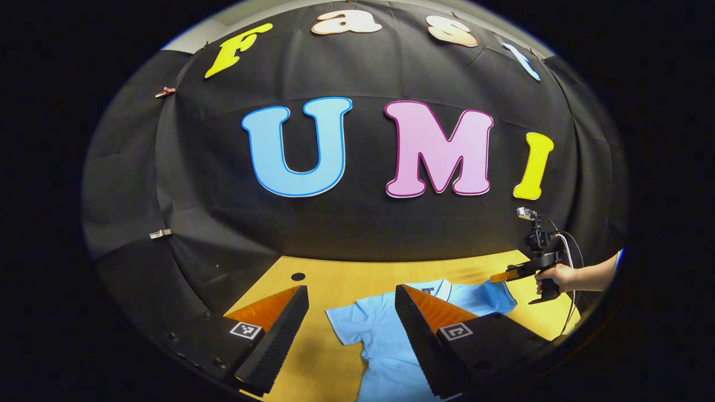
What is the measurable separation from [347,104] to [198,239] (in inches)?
31.08

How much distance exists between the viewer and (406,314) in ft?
0.345

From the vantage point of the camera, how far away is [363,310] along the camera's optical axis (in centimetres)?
42.3

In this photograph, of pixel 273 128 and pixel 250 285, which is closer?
pixel 273 128

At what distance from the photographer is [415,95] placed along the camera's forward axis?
40.9cm

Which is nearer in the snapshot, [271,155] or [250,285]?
[271,155]

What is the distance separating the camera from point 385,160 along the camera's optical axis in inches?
18.86

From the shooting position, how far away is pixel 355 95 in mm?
417

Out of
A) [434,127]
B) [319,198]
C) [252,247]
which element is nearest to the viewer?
[434,127]

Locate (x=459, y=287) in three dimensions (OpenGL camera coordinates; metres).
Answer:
(0.345, -0.327, -0.484)

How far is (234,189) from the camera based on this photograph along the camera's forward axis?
525mm

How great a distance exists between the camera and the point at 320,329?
0.360 m

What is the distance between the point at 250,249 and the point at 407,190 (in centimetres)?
65.6

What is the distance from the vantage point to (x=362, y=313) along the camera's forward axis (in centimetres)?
41.5

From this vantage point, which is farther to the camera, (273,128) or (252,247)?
(252,247)

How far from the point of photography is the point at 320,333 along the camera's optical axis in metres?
0.344

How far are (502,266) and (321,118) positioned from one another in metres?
0.900

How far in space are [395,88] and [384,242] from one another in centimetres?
55.6

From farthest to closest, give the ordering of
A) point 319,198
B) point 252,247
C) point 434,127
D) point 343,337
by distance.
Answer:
point 252,247
point 319,198
point 434,127
point 343,337

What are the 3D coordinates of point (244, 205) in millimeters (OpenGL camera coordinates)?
(-388, -15, -549)

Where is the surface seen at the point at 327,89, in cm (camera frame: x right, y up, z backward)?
(-7.9, 34.9, -41.2)

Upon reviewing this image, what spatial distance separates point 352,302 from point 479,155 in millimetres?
639

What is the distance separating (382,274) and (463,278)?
0.308 meters
